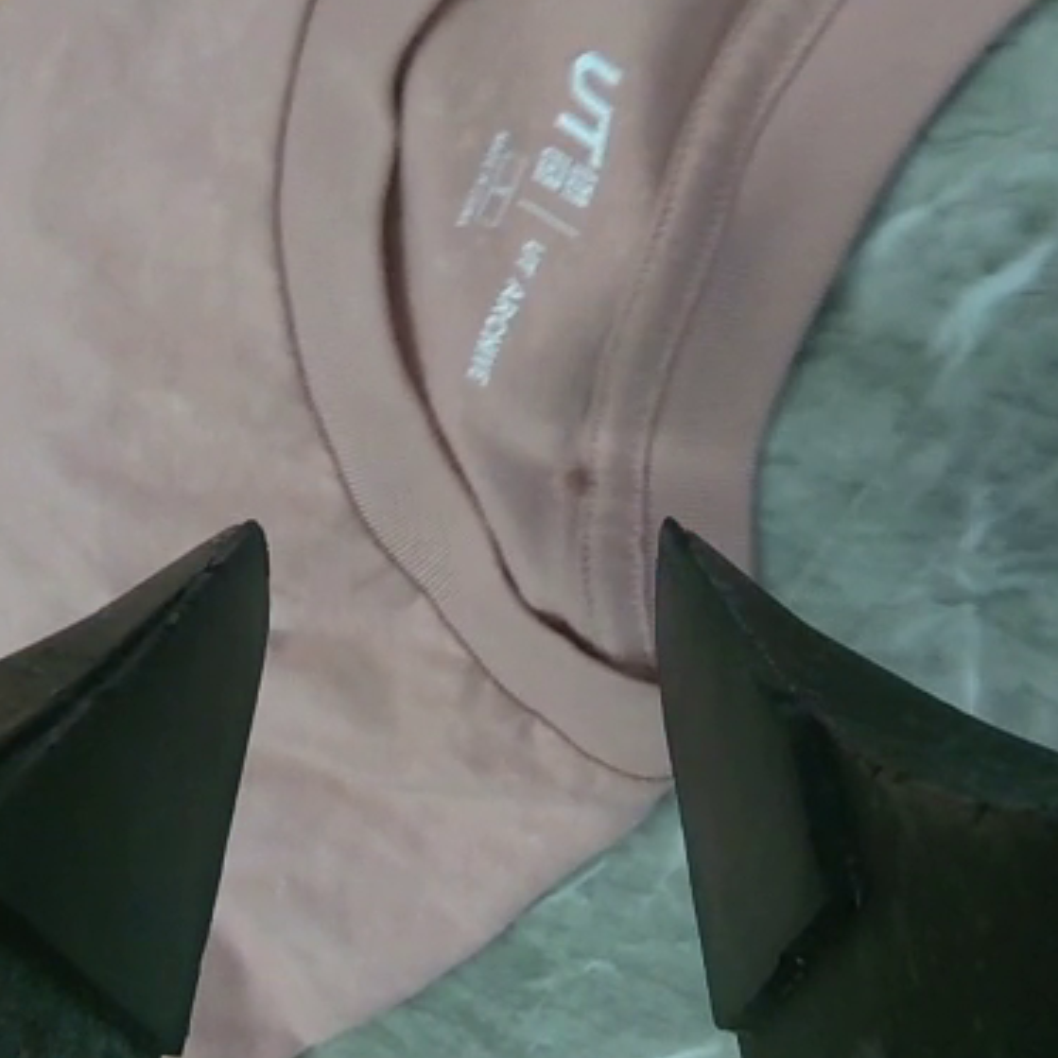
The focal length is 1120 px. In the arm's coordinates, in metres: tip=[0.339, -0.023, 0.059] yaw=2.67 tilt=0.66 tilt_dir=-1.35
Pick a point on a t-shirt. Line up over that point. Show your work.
T-shirt: pixel (117, 148)
Going straight down, the gripper lands at: (570, 449)
Offset right in the image: about -0.094 m
Offset up in the image: about 0.042 m
Image right, in the arm's axes = (cos(yaw), sin(yaw)) = (cos(2.67), sin(2.67)) = (-0.891, 0.454)
Image up, in the arm's axes = (-sin(yaw), cos(yaw)) = (-0.454, -0.891)
Move = offset right * image right + offset up * image up = -0.094 * (-0.891, 0.454) + 0.042 * (-0.454, -0.891) = (0.065, -0.080) m
Goal = tip + move = (0.339, -0.023) + (0.065, -0.080) = (0.404, -0.103) m
Length of the move = sqrt(0.065^2 + (-0.080)^2) = 0.103 m
Lined up before moving (within 0.02 m)? 0.103 >= 0.02, so no
